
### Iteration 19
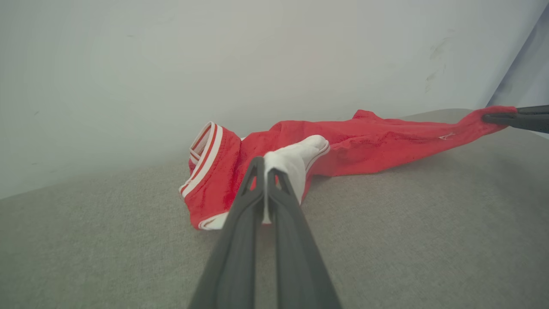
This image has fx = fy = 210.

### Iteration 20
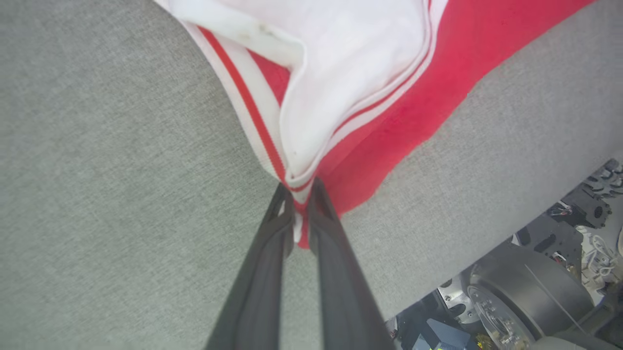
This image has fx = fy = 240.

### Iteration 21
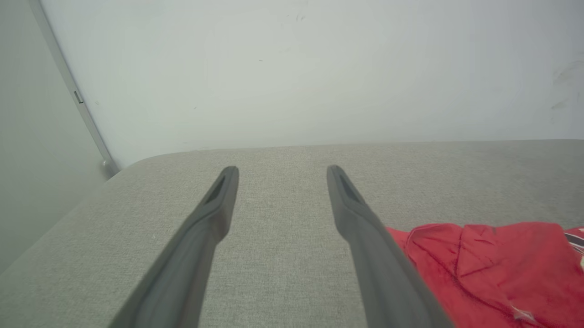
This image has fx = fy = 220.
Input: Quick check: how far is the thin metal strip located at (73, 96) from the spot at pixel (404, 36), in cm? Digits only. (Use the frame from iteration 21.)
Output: 93.6
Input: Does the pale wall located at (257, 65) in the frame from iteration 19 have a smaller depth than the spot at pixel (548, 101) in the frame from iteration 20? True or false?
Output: false
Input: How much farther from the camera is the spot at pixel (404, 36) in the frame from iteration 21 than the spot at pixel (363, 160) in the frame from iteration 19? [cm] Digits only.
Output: 24.6
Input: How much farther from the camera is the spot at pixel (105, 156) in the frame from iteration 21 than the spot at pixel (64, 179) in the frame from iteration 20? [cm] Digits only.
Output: 61.5
